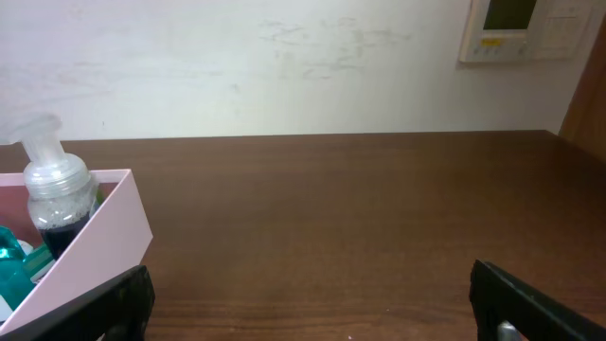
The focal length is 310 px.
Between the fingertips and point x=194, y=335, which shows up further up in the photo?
The fingertips are further up in the photo.
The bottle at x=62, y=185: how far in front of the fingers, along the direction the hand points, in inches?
That'd be 5.9 in.
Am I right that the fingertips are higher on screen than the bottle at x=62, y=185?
No.
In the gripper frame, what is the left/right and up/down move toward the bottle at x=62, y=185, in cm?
The gripper should go 19.7 cm to the left and 4.5 cm down.
